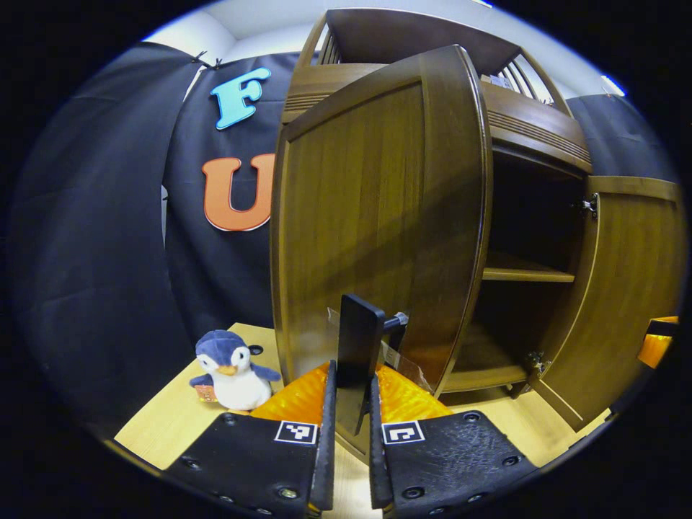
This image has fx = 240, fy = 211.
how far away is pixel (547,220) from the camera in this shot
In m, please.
0.346 metres
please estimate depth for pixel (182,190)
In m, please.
0.620 metres
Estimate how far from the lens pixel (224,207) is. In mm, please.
683 millimetres
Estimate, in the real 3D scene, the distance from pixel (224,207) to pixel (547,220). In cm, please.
90.9 centimetres
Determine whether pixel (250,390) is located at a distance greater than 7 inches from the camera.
yep
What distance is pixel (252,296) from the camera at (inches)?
30.7 inches
